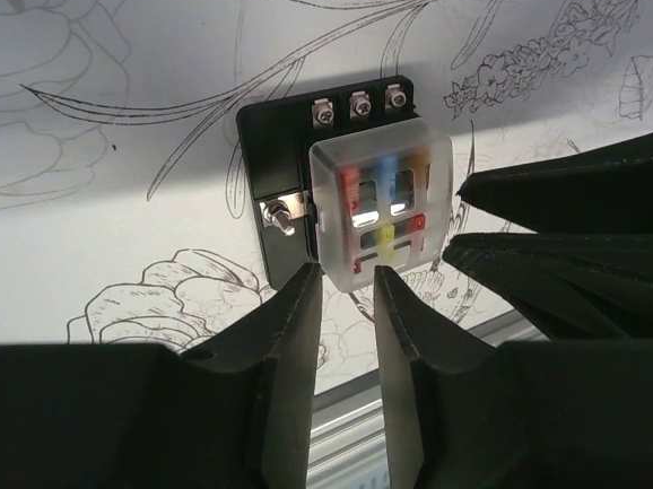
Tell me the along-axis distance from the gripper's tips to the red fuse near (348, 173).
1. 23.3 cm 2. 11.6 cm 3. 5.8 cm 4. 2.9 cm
4.
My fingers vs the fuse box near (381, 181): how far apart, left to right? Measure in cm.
Right: 1.7 cm.
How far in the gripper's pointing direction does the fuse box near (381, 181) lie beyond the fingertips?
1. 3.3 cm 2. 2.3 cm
1.
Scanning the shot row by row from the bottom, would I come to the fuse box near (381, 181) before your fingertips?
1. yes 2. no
2.
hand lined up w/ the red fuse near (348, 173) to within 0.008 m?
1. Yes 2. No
2.
